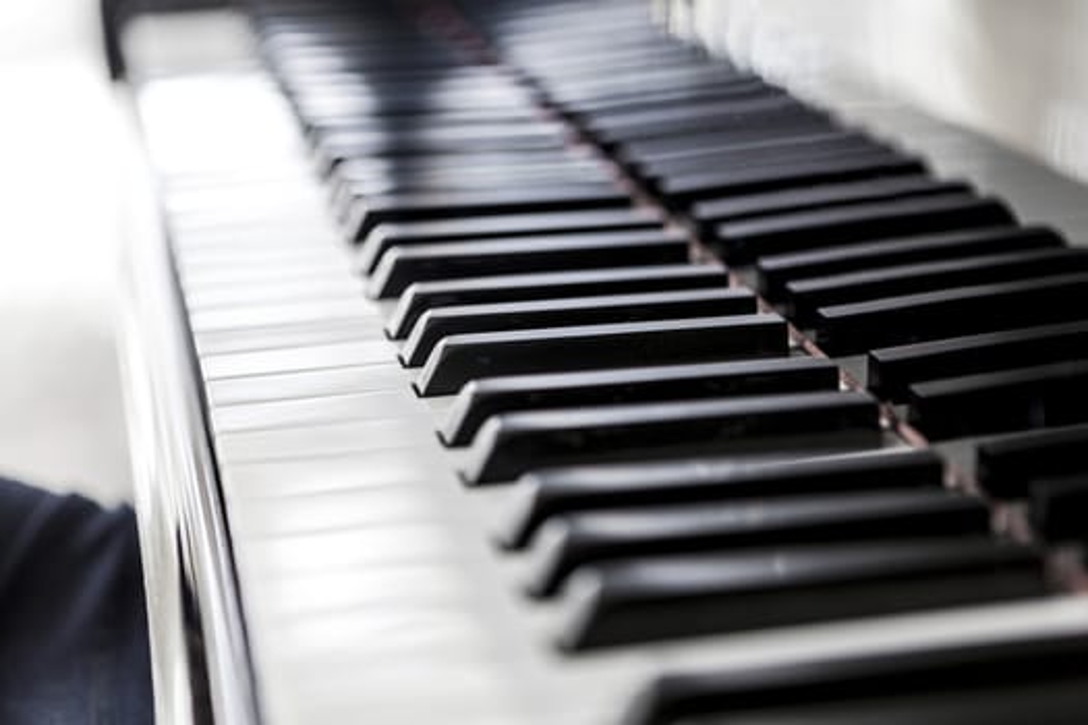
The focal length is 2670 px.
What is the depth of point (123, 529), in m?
0.672
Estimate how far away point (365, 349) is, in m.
0.622
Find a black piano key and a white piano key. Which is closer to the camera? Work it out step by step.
Black piano key: pixel (788, 589), depth ≈ 46.4 cm
White piano key: pixel (334, 473), depth ≈ 54.1 cm
Depths: 46.4 < 54.1
Answer: black piano key
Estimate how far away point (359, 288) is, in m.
0.679
